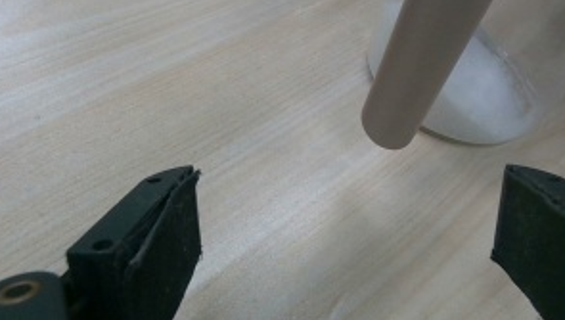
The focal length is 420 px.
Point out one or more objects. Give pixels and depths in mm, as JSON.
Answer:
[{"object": "beige handle", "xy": [437, 35], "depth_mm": 93}]

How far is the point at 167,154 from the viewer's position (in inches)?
5.69

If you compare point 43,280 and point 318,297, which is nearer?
point 43,280

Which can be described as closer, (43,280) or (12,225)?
(43,280)

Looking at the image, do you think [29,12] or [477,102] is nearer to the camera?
[477,102]

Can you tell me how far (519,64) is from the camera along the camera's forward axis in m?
0.12

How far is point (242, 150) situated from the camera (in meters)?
0.15

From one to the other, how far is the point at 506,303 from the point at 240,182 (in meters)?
0.09

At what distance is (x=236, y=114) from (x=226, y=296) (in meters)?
0.07

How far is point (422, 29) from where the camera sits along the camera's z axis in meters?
0.09

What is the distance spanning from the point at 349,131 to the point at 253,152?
0.123 feet

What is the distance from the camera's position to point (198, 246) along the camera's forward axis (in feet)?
0.34

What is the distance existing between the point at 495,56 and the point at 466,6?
4.4 centimetres

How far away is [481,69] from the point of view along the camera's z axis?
0.13 m

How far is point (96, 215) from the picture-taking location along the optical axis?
0.426ft

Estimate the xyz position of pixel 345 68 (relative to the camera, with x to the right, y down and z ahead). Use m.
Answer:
(0.027, -0.039, 0.175)

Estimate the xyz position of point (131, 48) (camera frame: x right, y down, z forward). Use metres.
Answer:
(-0.060, -0.044, 0.170)

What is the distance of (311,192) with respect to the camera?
0.14 meters
